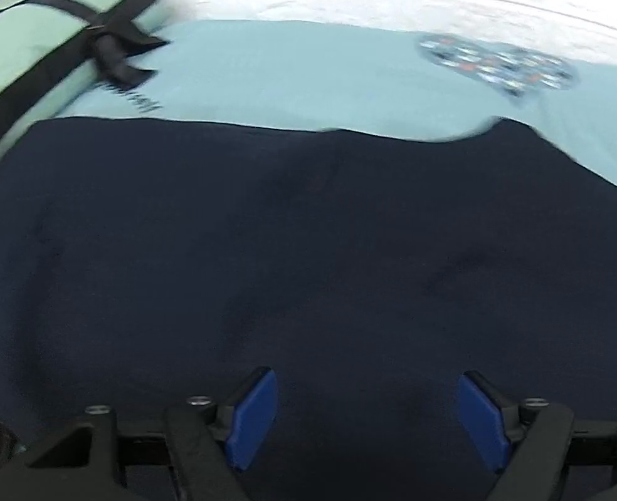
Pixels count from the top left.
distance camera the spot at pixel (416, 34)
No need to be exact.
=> The spot at pixel (416, 34) sits about 18 inches away.
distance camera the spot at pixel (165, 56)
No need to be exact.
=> The spot at pixel (165, 56) sits about 17 inches away.
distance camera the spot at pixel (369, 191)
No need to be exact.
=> The spot at pixel (369, 191) sits about 9 inches away.
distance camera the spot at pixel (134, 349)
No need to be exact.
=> The spot at pixel (134, 349) sits about 7 inches away.
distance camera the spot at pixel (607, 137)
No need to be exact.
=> The spot at pixel (607, 137) sits about 12 inches away.
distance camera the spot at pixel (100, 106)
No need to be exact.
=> The spot at pixel (100, 106) sits about 14 inches away.
